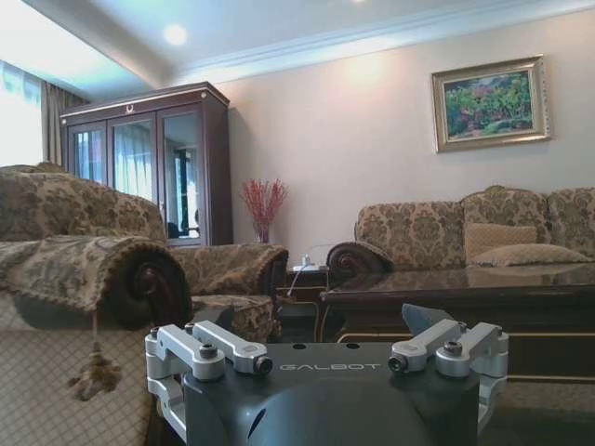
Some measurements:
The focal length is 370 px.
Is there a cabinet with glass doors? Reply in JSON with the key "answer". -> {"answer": "yes"}
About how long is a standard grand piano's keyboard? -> A standard 88-key piano keyboard is about 1.2 metres long.
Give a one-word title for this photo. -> Lounge
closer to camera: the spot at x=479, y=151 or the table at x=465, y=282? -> table at x=465, y=282
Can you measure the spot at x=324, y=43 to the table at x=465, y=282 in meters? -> 2.84
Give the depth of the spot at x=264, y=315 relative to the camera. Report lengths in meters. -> 1.38
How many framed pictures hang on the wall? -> There is one framed picture on the wall.
